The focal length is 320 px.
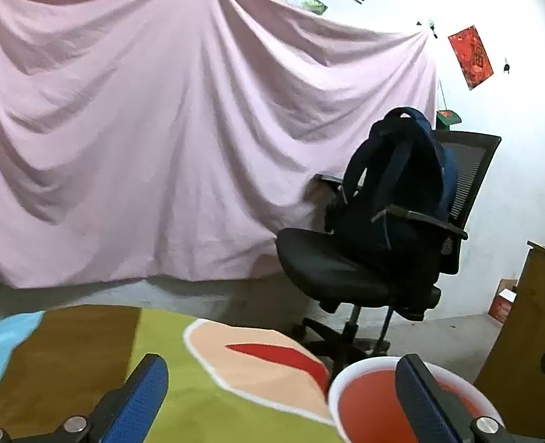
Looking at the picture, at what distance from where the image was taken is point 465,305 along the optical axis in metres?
1.820

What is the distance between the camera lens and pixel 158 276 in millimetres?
1104

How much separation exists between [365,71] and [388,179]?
2.110 ft

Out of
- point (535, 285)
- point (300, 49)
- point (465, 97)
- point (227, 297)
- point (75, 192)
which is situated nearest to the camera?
point (535, 285)

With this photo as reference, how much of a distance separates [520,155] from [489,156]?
148.0 cm

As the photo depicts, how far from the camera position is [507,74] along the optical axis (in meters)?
1.469

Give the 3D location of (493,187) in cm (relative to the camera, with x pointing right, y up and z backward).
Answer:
(135.4, 26.8, -162.8)

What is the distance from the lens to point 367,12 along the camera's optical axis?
1.113 meters

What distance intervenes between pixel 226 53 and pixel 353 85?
19.39 inches

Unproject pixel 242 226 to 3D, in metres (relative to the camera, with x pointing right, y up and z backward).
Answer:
(-0.108, -0.016, -1.141)

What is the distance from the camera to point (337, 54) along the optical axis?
110.0 cm

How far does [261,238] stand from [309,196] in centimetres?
23.6

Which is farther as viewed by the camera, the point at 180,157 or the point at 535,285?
the point at 180,157

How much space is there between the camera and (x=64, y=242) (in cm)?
91.1

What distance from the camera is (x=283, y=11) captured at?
984mm

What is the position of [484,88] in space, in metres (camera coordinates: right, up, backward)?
(1.184, 0.820, -1.422)

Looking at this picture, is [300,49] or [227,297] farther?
[227,297]

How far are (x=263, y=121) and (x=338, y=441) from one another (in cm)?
101.1

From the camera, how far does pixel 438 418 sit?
0.065 metres

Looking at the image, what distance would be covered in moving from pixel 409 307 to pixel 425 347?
89.9cm

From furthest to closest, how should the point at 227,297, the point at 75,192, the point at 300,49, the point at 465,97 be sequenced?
the point at 465,97 → the point at 227,297 → the point at 300,49 → the point at 75,192

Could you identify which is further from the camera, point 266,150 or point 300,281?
point 266,150

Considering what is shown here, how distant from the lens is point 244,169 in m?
1.095
